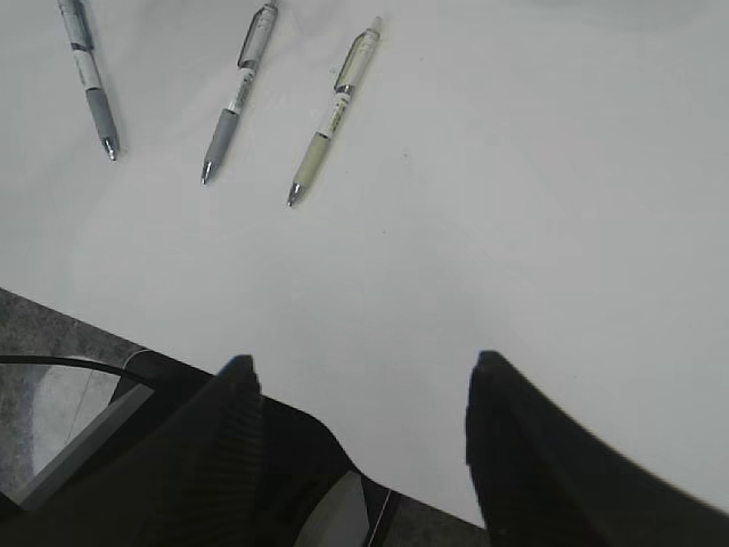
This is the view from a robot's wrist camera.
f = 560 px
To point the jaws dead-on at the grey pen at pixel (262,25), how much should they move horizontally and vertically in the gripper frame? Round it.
Left: 6 cm; up: 5 cm.
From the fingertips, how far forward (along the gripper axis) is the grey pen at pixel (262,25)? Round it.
34 cm.
